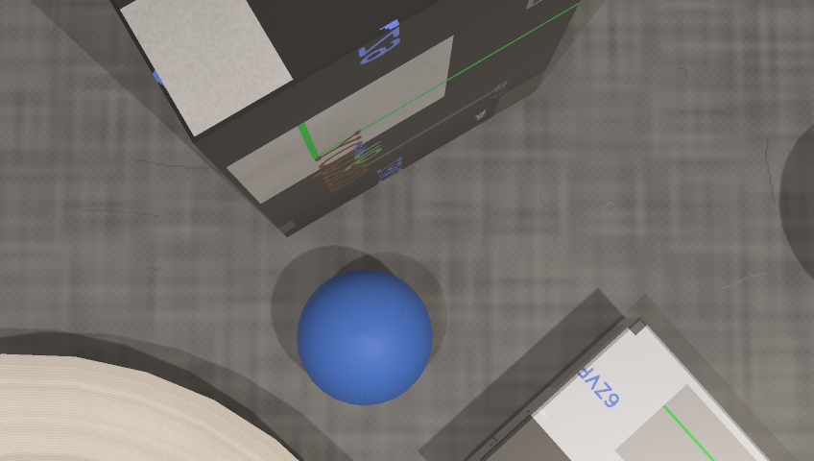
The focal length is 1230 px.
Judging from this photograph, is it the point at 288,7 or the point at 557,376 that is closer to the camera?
the point at 288,7

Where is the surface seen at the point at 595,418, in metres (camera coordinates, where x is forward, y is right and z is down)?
(0.349, 0.054, 0.053)

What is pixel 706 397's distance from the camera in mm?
350

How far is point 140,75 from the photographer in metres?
0.388

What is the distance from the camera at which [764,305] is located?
0.381m

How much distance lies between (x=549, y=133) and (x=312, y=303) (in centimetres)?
9.5

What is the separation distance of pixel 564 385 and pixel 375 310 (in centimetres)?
5.8

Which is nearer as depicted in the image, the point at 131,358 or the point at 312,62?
the point at 312,62

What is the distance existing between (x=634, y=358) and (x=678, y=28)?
0.361 feet

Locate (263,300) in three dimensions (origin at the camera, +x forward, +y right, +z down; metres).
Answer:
(0.381, -0.044, 0.022)

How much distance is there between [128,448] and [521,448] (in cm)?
11.5

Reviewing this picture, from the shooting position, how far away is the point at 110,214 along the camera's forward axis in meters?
0.384

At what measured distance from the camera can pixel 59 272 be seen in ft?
1.254

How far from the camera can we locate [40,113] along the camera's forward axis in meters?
0.387

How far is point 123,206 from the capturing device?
0.384 meters

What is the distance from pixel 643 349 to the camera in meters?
0.351

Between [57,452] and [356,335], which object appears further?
[57,452]
